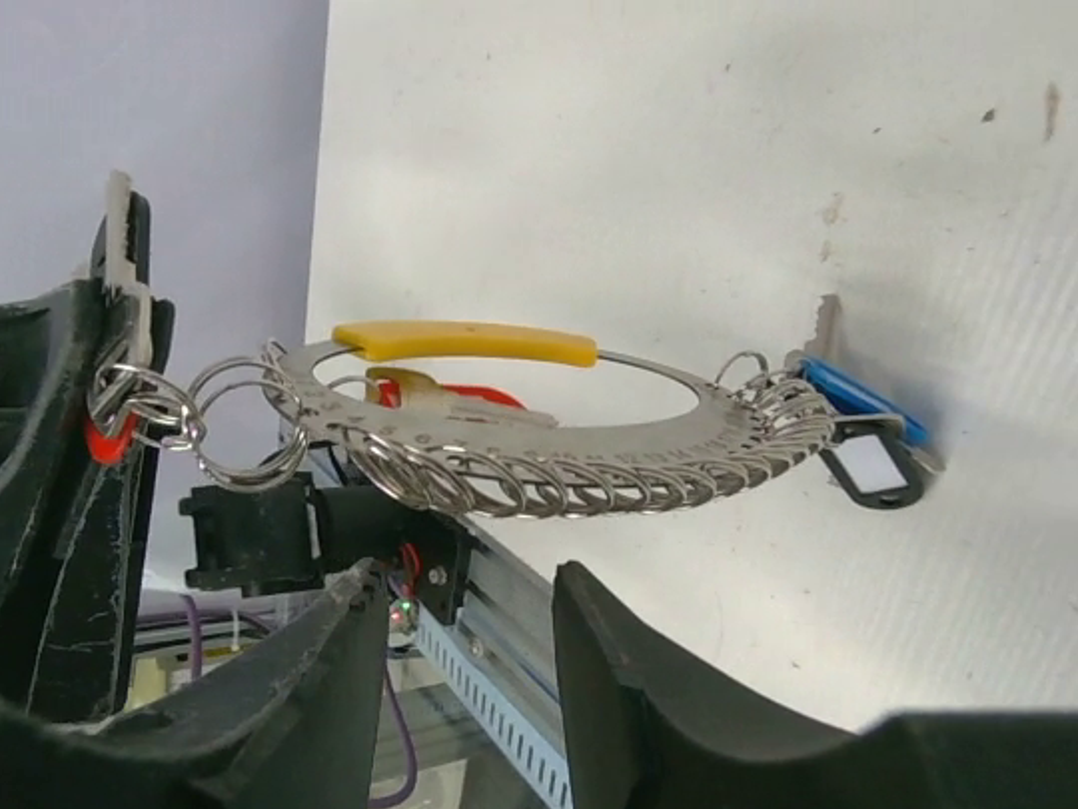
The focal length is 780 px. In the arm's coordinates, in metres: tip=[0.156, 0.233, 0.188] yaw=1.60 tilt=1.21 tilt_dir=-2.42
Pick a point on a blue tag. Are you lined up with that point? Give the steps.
Blue tag: pixel (849, 398)
Spot straight below the gripper: (961, 521)
Offset right in the picture ≈ -0.021 m
Offset up in the picture ≈ 0.038 m
Picture right, in the arm's axes = (cos(yaw), sin(yaw)) = (cos(1.60), sin(1.60)) = (-0.029, 1.000)
Picture up, in the arm's axes = (-sin(yaw), cos(yaw)) = (-1.000, -0.029)
Move = offset right × picture right + offset up × picture up = -0.021 × (-0.029, 1.000) + 0.038 × (-1.000, -0.029) = (-0.037, -0.022) m
New position = tip + move = (0.156, 0.233) + (-0.037, -0.022) = (0.119, 0.211) m
Length of the move = √((-0.037)² + (-0.022)²) = 0.043 m
Lined up (within 0.02 m)? 0.043 ≥ 0.02, so no
